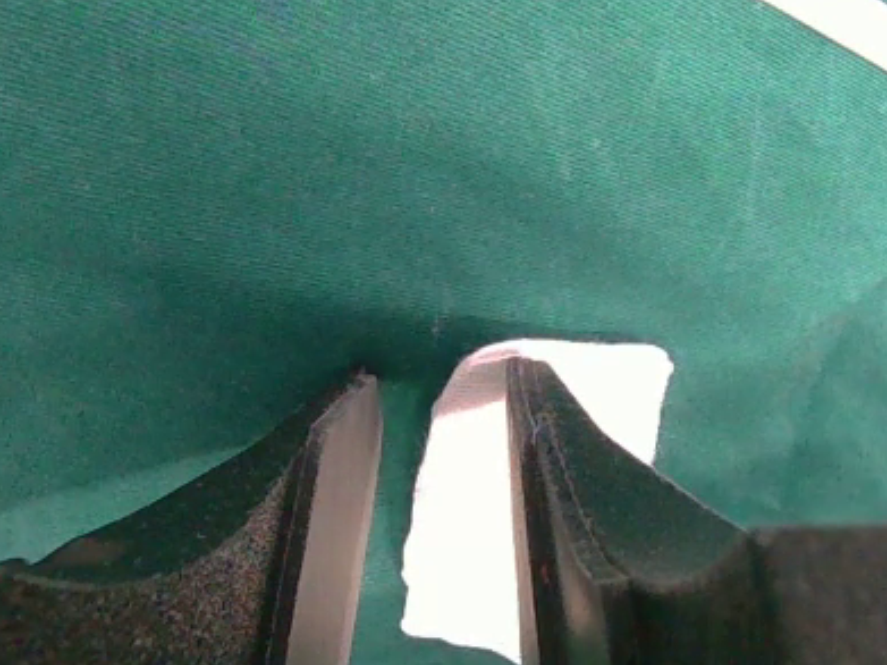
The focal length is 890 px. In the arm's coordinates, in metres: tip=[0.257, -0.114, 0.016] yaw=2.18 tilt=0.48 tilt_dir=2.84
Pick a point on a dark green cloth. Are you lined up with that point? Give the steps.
Dark green cloth: at (198, 73)
Spot straight below the gripper: (436, 374)
Offset right in the image: about -0.029 m
Offset up in the image: about 0.058 m
Image right, in the arm's axes = (cos(yaw), sin(yaw)) = (cos(2.18), sin(2.18)) = (-0.572, 0.820)
Image up, in the arm's axes = (-sin(yaw), cos(yaw)) = (-0.820, -0.572)
Move = offset right * image right + offset up * image up = -0.029 * (-0.572, 0.820) + 0.058 * (-0.820, -0.572) = (-0.031, -0.057) m
New position = tip + move = (0.257, -0.114) + (-0.031, -0.057) = (0.226, -0.171) m
Length of the move = sqrt((-0.031)^2 + (-0.057)^2) = 0.065 m
Lined up (within 0.02 m)? 0.065 >= 0.02, so no
